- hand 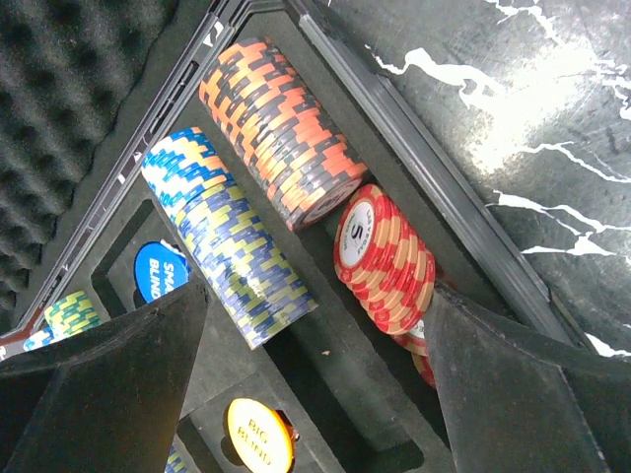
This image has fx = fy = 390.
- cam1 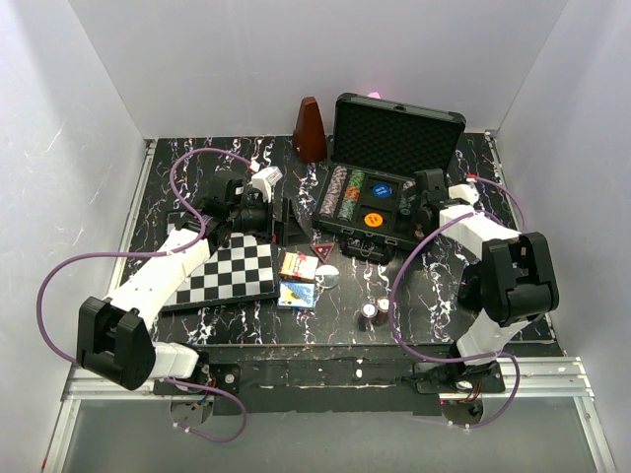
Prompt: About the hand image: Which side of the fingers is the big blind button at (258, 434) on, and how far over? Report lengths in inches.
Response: 1.2 in to the left

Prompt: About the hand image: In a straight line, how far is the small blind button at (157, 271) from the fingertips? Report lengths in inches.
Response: approx. 4.9 in

